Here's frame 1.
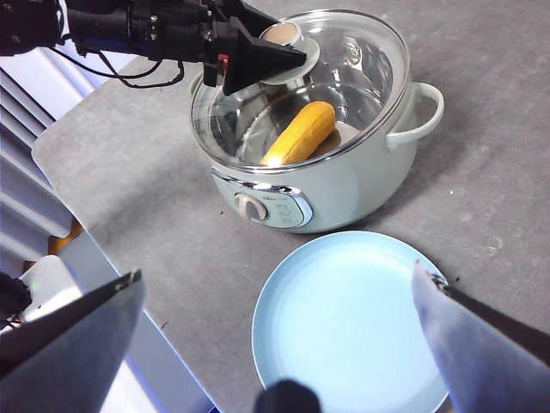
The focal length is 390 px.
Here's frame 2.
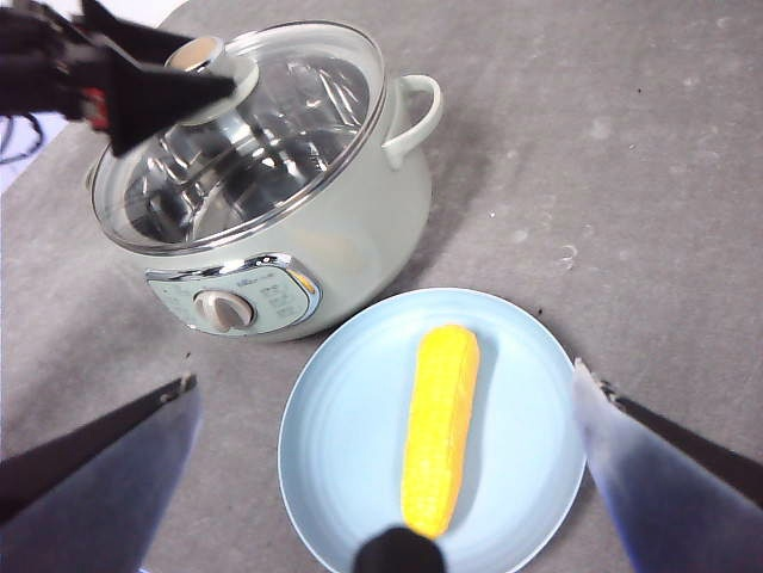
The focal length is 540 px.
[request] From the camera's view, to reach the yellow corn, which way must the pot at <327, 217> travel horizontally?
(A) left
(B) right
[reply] (B)
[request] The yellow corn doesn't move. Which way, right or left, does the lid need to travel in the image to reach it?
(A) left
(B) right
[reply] (B)
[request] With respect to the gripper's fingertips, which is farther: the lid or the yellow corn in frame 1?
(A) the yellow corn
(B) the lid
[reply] (B)
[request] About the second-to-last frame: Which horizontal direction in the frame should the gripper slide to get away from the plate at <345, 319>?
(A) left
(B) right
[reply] (A)
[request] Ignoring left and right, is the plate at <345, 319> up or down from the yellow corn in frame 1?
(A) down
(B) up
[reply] (A)
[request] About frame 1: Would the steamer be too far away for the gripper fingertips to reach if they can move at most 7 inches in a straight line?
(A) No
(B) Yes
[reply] (B)
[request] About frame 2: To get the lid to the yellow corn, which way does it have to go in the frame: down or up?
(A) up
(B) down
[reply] (B)
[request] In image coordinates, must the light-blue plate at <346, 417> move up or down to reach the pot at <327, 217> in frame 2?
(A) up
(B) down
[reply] (A)
